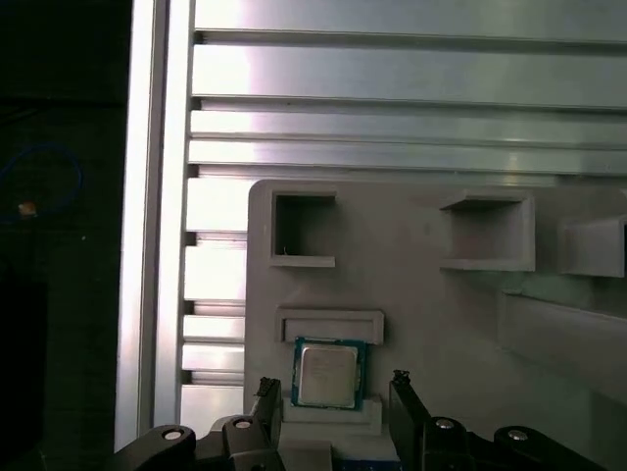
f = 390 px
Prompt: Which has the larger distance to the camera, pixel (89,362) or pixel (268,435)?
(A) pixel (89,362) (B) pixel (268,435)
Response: (A)

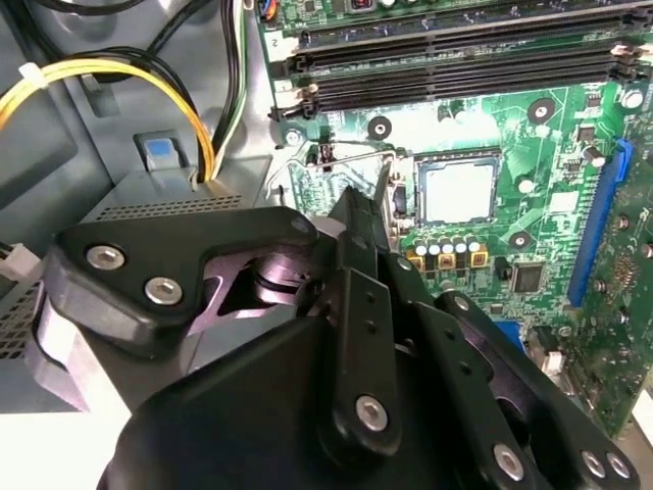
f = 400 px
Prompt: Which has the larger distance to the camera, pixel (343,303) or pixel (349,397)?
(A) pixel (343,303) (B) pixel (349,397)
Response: (A)

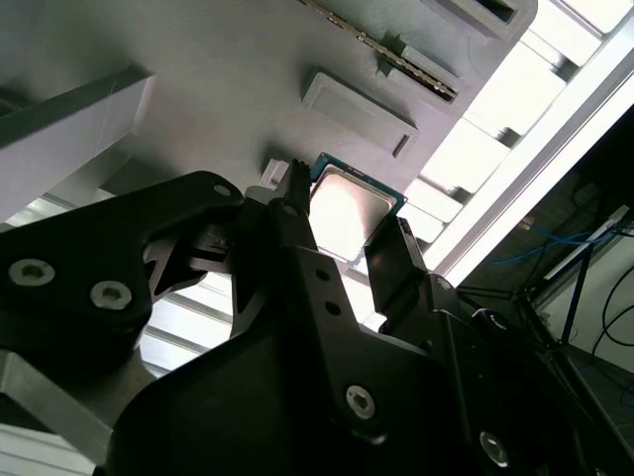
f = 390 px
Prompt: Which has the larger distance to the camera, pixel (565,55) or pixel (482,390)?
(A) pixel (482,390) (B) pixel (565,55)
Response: (B)

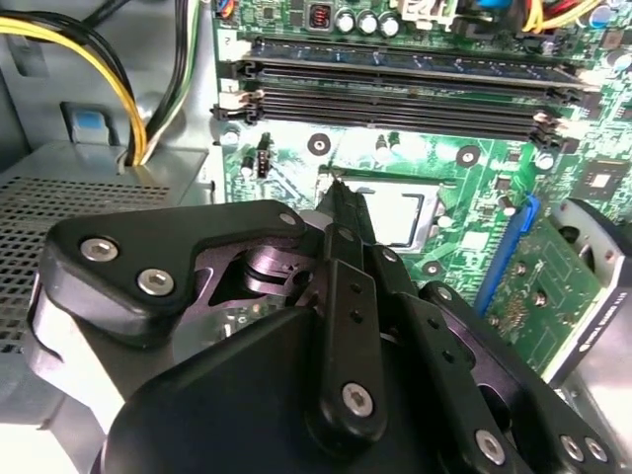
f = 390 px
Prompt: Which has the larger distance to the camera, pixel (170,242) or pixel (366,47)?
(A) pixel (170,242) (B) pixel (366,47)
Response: (B)

